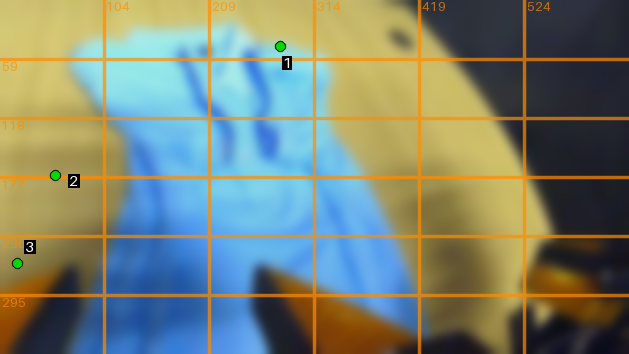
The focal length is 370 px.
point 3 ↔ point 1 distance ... 418mm
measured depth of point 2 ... 254mm
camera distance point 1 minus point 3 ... 253mm
